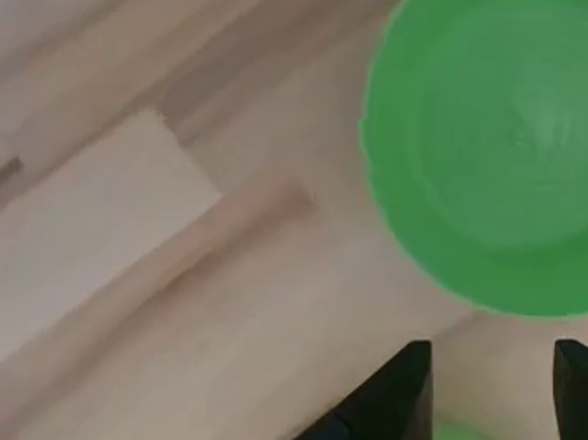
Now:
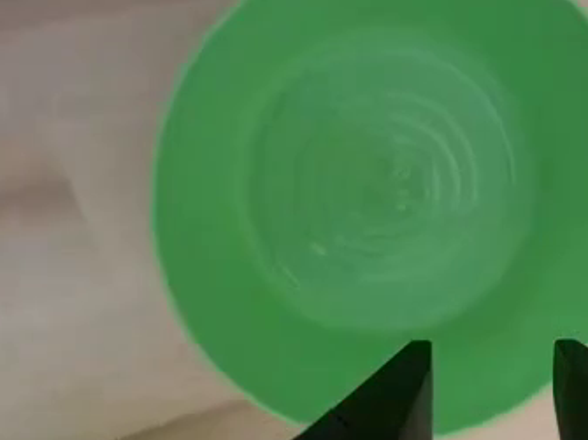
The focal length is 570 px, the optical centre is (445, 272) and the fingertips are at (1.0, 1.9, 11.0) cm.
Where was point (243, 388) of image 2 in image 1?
[473, 300]
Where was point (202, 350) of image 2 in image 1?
[429, 274]
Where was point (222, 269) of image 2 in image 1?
[420, 222]
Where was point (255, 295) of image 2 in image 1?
[446, 237]
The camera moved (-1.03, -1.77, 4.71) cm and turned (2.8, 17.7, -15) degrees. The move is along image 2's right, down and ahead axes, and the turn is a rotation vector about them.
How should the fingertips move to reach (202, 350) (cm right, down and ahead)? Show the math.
Same point in image 1: (429, 274)
Lens distortion: small
With the camera's turn undone = (429, 274) rotated by (-2.8, -17.7, 15) degrees = (244, 274)
Parallax in y = 274 - 350 = -76 px
Pixels from centre = 274 - 272 = 2 px
Depth = (focal length · move down - pixels from centre · move ahead) / parallax = (570 · (-1.77) - 2 · 4.71) / (-76) = (-1008.9 - 9.42) / (-76) = -1018.32 / (-76) = 13.4 cm
Right of the camera = (x - centre x) · depth / focal length = (202 - 445) · 13.4 / 570 = -5.7 cm
Down from the camera = (y - centre y) · depth / focal length = (350 - 272) · 13.4 / 570 = 1.8 cm
From the fingertips = (right, down, depth) - fingertips = (-5.7, 1.8, 13.4) - (1.0, 1.9, 11.0) = (-6.7, -0.1, 2.4) cm
Between the fingers? no
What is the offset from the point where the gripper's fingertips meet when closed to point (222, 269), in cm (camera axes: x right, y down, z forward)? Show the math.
Same point in image 1: (420, 222)
Lens distortion: small
With the camera's turn undone = (420, 222) rotated by (-2.8, -17.7, 15) degrees = (249, 219)
Parallax in y = 219 - 269 = -50 px
Pixels from centre = 219 - 272 = -53 px
Depth = (focal length · move down - pixels from centre · move ahead) / parallax = (570 · (-1.77) - (-53) · 4.71) / (-50) = (-1008.9 - (-249.63)) / (-50) = -759.27 / (-50) = 15.2 cm
Right of the camera = (x - centre x) · depth / focal length = (222 - 445) · 15.2 / 570 = -5.9 cm
Down from the camera = (y - centre y) · depth / focal length = (269 - 272) · 15.2 / 570 = -0.1 cm
From the fingertips = (right, down, depth) - fingertips = (-5.9, -0.1, 15.2) - (1.0, 1.9, 11.0) = (-6.9, -2.0, 4.2) cm
Between the fingers? no
